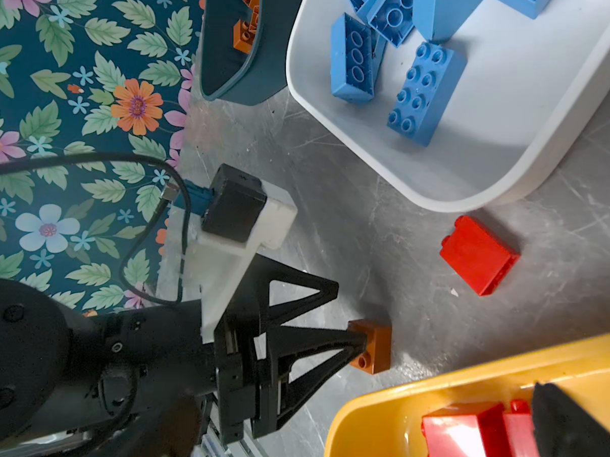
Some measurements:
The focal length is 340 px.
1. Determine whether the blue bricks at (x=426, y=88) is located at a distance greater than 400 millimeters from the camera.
No.
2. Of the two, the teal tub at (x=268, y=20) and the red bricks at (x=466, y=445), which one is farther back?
The teal tub.
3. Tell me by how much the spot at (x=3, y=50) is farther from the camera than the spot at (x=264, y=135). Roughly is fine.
186 millimeters.
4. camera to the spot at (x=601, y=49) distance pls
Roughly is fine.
112 millimeters.
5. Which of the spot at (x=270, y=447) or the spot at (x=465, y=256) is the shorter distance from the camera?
The spot at (x=465, y=256).
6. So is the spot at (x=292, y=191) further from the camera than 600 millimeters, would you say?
No.
